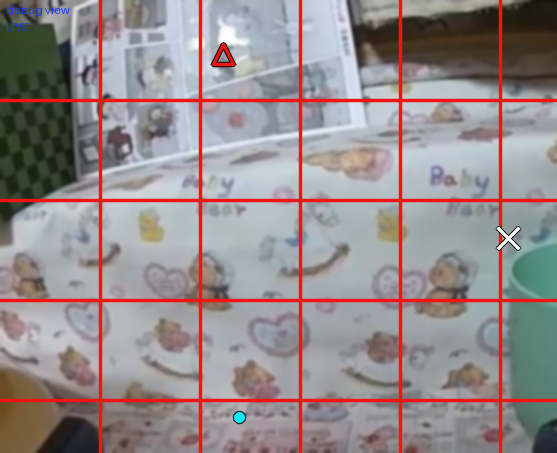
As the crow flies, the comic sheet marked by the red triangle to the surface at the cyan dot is 253 mm.
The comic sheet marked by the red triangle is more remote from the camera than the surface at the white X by 114 mm.
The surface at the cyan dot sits 299 mm from the camera.
